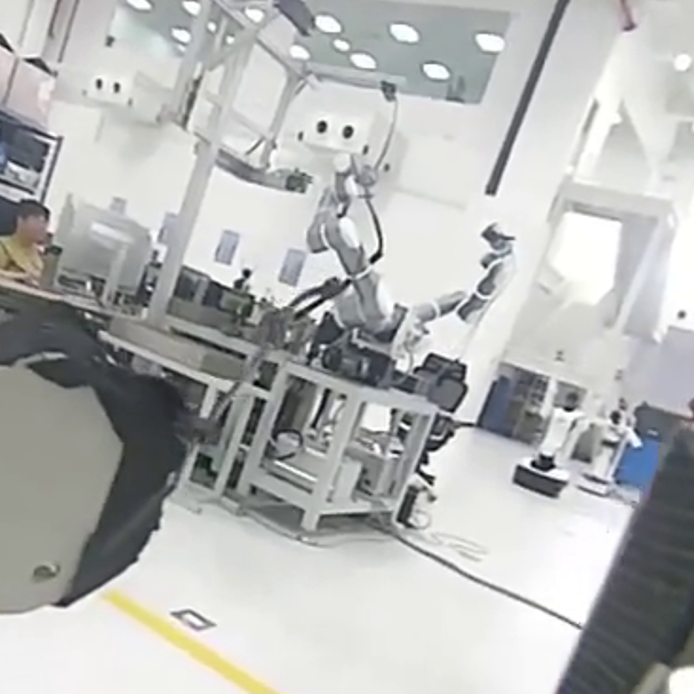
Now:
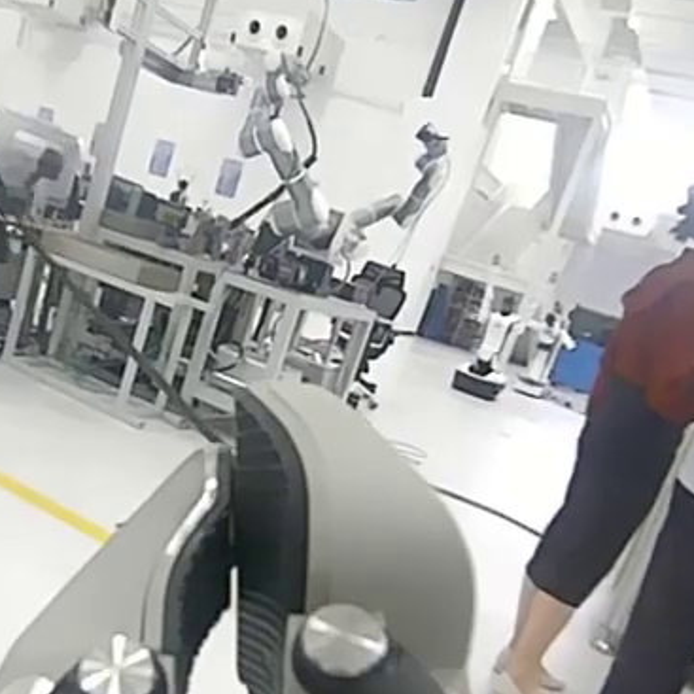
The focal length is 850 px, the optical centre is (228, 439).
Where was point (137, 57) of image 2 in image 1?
[210, 156]
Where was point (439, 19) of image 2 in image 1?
[503, 122]
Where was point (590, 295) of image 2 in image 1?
[657, 393]
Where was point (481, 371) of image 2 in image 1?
[543, 466]
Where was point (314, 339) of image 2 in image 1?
[375, 430]
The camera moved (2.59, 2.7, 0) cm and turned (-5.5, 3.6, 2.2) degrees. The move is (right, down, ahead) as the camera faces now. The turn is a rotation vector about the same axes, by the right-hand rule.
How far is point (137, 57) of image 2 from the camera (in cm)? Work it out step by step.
Match in image 1: (210, 156)
Lens distortion: small
Corrected for the turn = (210, 156) rotated by (5.5, -3.6, -2.2) degrees = (142, 63)
Disparity in y = 63 - 57 = 6 px, too small to triangulate
Estimated depth ≈ 419.8 cm
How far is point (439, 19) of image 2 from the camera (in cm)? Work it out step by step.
Match in image 1: (503, 122)
Lens distortion: small
Corrected for the turn = (503, 122) rotated by (5.5, -3.6, -2.2) degrees = (441, 22)
Disparity in y = 22 - 19 = 3 px, too small to triangulate
Estimated depth ≈ 622.4 cm
